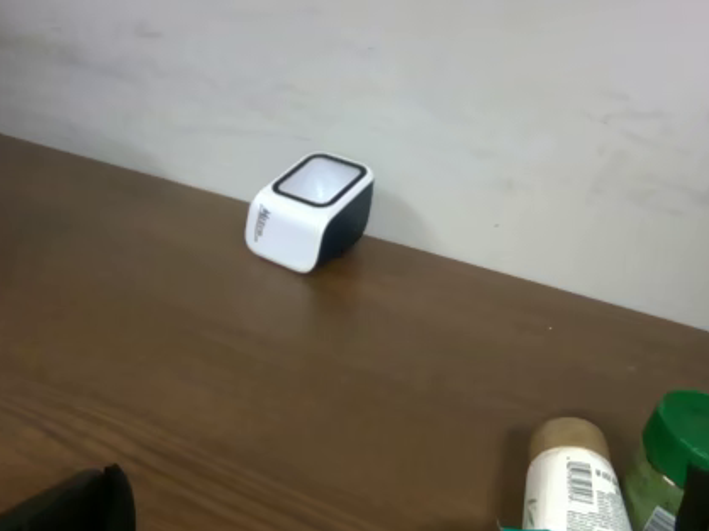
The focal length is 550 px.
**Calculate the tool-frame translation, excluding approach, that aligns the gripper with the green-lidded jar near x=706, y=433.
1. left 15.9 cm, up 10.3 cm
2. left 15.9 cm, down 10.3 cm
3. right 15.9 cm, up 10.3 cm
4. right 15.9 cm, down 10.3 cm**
4

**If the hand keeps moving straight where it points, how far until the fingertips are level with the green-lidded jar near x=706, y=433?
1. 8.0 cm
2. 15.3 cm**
2

